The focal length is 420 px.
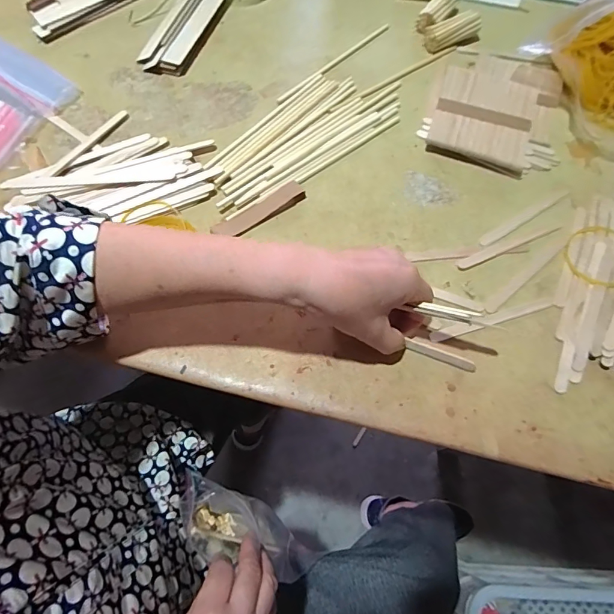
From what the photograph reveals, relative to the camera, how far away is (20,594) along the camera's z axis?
0.253 m

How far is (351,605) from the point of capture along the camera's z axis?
1.566 ft

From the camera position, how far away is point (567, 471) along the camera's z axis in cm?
32.3

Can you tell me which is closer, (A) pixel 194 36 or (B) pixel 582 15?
(B) pixel 582 15

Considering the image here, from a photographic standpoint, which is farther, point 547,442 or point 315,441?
point 315,441

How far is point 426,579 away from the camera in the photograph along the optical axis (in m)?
0.505

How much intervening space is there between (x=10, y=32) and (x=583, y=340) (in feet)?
2.380

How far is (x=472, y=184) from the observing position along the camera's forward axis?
1.455 ft

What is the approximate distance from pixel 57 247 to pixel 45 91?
1.037 feet

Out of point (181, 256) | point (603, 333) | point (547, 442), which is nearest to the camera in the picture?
point (181, 256)

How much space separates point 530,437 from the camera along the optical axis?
0.329m

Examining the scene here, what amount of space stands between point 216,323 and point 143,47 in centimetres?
38.8

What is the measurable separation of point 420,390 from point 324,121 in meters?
0.314

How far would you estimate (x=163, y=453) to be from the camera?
0.491 m

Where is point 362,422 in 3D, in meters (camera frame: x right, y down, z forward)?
(0.045, 0.093, 0.337)

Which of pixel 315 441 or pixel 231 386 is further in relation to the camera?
pixel 315 441

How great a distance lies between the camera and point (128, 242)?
280 millimetres

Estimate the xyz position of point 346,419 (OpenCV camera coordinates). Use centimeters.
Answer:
(3.2, 9.0, 33.8)

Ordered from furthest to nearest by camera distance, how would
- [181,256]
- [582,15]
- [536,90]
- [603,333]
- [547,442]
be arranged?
[536,90], [582,15], [603,333], [547,442], [181,256]

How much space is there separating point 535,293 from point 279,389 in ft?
0.827

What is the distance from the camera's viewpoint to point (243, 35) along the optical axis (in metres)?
0.543

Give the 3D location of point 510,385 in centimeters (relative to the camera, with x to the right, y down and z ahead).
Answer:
(17.0, 6.6, 35.0)

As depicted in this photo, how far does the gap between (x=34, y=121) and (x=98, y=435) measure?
0.362 metres
